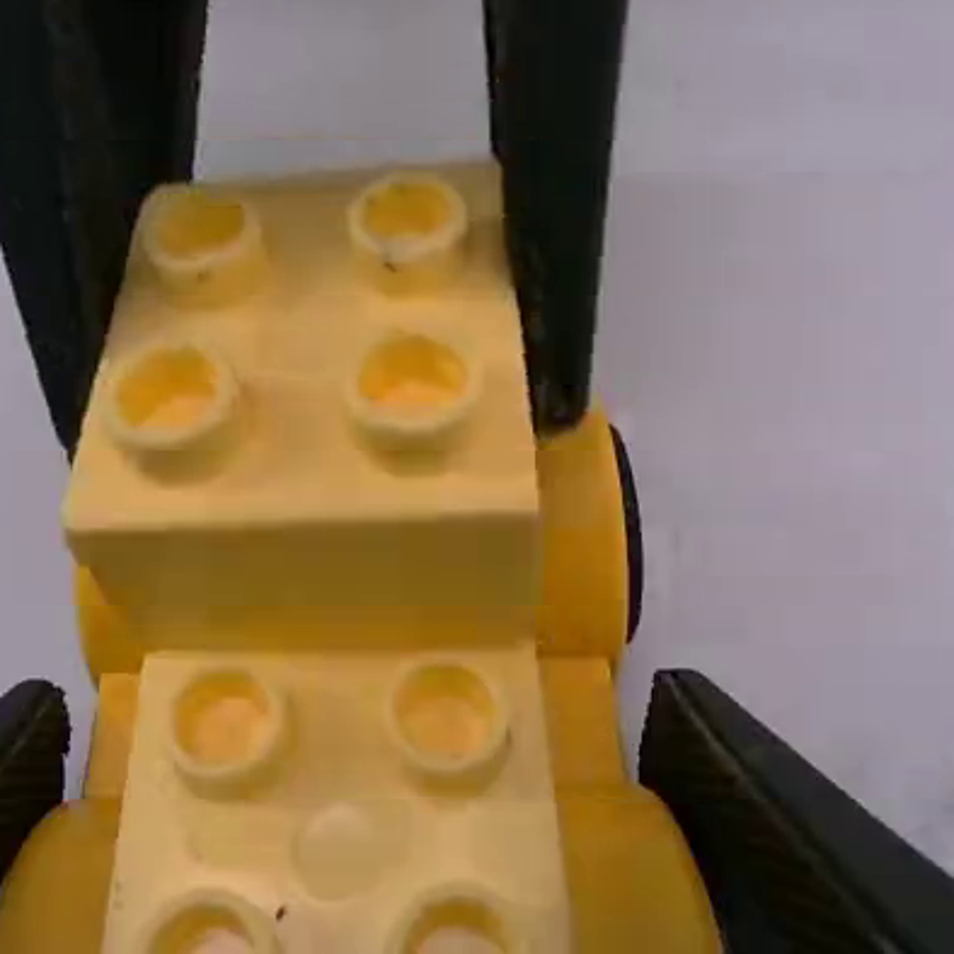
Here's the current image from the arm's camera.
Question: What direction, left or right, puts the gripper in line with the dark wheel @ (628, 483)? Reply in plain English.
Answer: Right, as far as I can tell.

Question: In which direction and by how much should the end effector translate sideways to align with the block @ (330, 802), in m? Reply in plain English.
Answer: That's 0.003 metres left.

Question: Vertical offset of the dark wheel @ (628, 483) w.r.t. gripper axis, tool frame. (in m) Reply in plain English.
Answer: That's 0.017 metres up, gripper frame.

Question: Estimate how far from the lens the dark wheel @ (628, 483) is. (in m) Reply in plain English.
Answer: It's roughly 0.106 metres from the lens.

